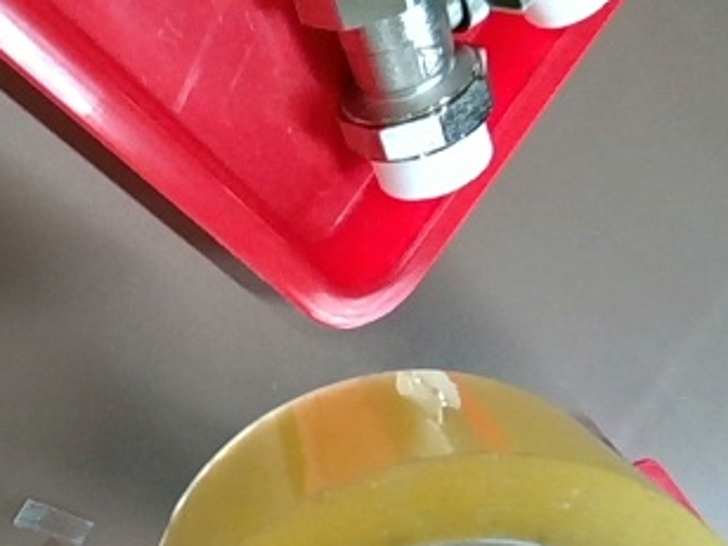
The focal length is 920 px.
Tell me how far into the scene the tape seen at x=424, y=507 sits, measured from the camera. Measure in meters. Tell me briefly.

The depth of the tape seen at x=424, y=507 is 0.131 m.

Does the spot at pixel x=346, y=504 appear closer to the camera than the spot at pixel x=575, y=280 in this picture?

Yes.

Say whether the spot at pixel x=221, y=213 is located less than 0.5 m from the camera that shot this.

Yes.

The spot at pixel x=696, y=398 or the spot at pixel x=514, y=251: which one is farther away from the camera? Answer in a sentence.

Of the spot at pixel x=696, y=398 and the spot at pixel x=514, y=251, the one with the larger depth is the spot at pixel x=696, y=398.

